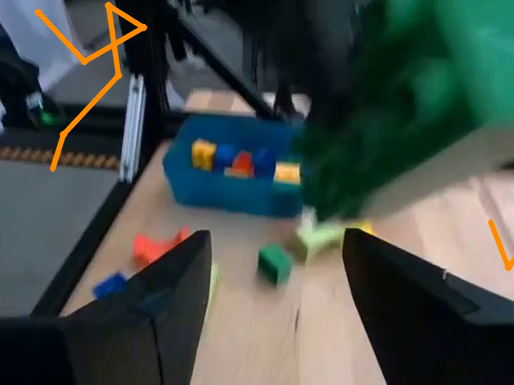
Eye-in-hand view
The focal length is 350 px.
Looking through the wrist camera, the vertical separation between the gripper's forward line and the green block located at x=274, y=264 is 0.136 m down.
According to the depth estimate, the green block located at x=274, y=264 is 0.356 m from the camera.
